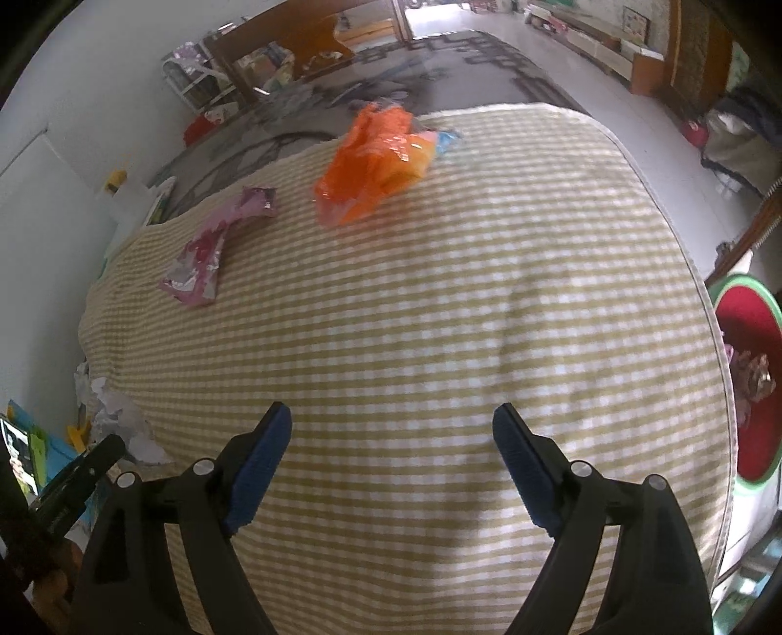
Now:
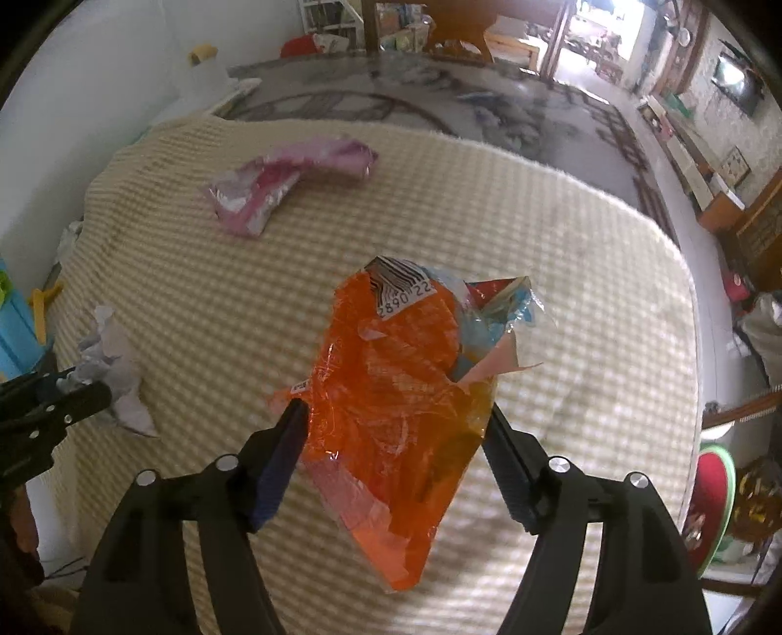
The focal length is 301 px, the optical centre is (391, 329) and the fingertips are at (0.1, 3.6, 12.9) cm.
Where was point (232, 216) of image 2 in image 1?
[189, 294]
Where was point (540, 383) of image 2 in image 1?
[477, 295]
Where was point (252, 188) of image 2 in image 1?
[196, 266]
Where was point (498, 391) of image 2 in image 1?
[438, 320]
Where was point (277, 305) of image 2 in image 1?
[243, 343]
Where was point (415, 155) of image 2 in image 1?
[306, 171]
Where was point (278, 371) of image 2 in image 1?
[260, 393]
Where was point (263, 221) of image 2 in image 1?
[213, 286]
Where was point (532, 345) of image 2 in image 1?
[454, 267]
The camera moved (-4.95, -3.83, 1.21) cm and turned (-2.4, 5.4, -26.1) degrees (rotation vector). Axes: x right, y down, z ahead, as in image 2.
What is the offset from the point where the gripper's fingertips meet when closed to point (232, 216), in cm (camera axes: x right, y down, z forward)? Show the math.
Same point in image 1: (189, 294)
Lens distortion: too large to triangulate
Depth by eye ≈ 21.2 cm
Right of the camera ≈ -13.3 cm
Down from the camera ≈ -9.4 cm
From the fingertips = (right, down, depth) - fingertips = (-13.3, -9.4, 21.2) - (0.1, 3.6, 12.9) = (-13.4, -13.0, 8.3) cm
Is that point where the fingertips would close? no
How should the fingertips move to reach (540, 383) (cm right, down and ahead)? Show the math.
Same point in image 1: (477, 295)
Lens distortion: too large to triangulate
Depth by eye ≈ 16.2 cm
Right of the camera ≈ 8.9 cm
Down from the camera ≈ 3.2 cm
From the fingertips = (right, down, depth) - fingertips = (8.9, 3.2, 16.2) - (0.1, 3.6, 12.9) = (8.8, -0.4, 3.3) cm
Is that point where the fingertips would close? no
